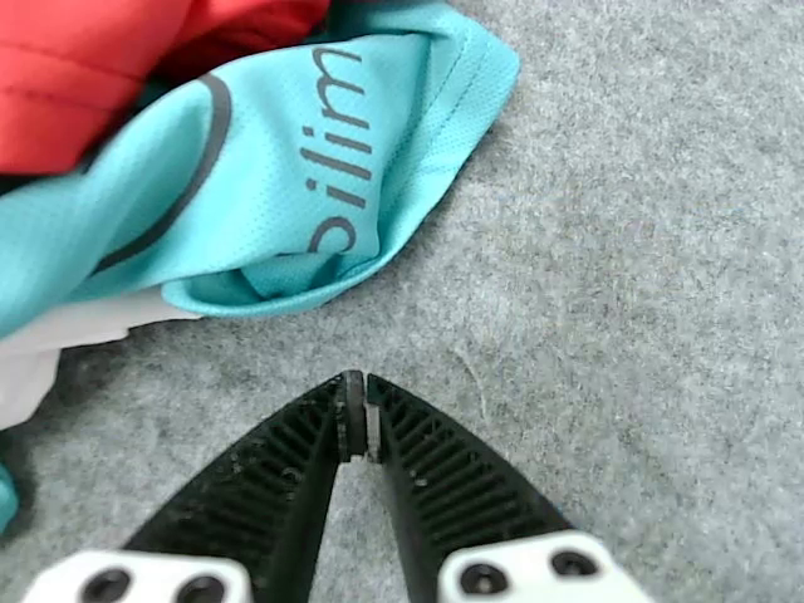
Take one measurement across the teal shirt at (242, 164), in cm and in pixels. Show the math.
Actual size ≈ 6.0 cm
Endpoints: (200, 78), (312, 307)
Size in pixels = √((312 − 200)² + (307 − 78)²) = 255 px
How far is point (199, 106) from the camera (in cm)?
10.9
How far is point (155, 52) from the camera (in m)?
0.107
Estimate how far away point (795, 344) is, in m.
0.181
